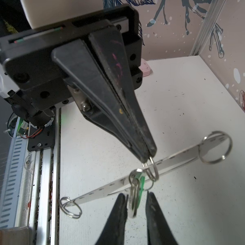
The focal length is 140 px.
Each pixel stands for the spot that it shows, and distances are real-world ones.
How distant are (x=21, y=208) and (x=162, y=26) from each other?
2.662 feet

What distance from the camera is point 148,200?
0.084 meters

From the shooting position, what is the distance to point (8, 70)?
3.23 inches

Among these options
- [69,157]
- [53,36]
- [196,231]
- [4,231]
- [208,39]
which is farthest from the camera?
[208,39]

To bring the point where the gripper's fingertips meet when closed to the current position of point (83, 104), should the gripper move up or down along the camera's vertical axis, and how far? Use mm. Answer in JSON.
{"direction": "up", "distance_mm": 63}

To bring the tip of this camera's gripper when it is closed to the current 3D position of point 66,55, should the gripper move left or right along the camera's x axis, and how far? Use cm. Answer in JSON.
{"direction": "left", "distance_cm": 4.1}

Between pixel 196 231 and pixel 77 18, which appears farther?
pixel 196 231

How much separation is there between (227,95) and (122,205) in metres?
0.690

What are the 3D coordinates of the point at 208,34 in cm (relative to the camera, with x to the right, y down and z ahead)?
(44.8, -43.0, 66.4)

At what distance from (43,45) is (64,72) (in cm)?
1.8

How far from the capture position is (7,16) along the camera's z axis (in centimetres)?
16.4

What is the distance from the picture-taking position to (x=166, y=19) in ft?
2.004

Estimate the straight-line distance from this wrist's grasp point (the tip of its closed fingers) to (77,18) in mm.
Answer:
124

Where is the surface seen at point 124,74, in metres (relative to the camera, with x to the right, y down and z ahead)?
(0.002, -0.028, 0.085)

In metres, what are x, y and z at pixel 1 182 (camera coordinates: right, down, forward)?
(-0.317, 0.149, 0.404)

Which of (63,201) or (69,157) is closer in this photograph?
(63,201)

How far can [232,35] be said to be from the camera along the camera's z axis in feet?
1.801

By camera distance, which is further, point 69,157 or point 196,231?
point 69,157

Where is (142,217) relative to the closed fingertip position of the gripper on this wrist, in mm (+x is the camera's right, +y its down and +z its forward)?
(43, 177, 256)

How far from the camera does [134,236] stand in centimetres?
33.3

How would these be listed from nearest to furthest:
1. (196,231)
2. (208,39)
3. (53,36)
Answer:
(53,36) < (196,231) < (208,39)

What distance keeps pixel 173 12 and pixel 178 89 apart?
32.9 centimetres

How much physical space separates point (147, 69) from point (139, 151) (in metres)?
0.590

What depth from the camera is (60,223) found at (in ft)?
1.163

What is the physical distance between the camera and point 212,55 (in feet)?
2.189

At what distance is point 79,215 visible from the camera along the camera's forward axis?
1.174 ft
